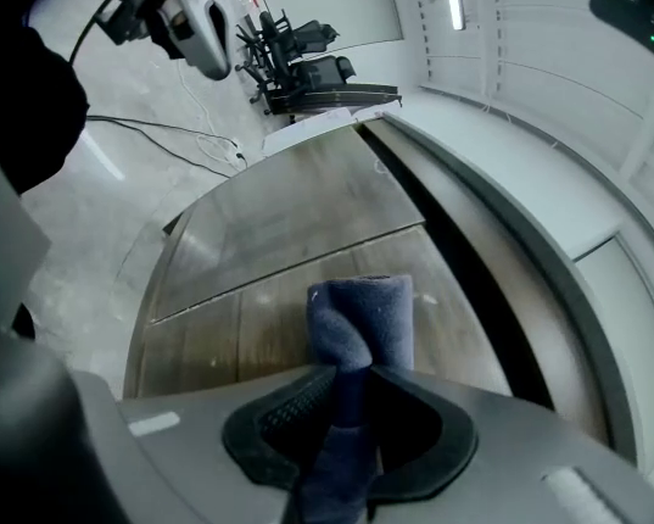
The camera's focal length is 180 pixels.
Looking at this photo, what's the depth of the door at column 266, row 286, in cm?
Approx. 18.2 centimetres.
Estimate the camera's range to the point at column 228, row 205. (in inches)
Approx. 13.9 inches.
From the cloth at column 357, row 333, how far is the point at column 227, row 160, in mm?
Approx. 1273 millimetres.
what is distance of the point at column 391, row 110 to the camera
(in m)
Approx. 1.324 metres.
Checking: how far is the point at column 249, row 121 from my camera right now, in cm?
Approx. 142.8 centimetres.
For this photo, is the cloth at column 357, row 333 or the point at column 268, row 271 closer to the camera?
The cloth at column 357, row 333.
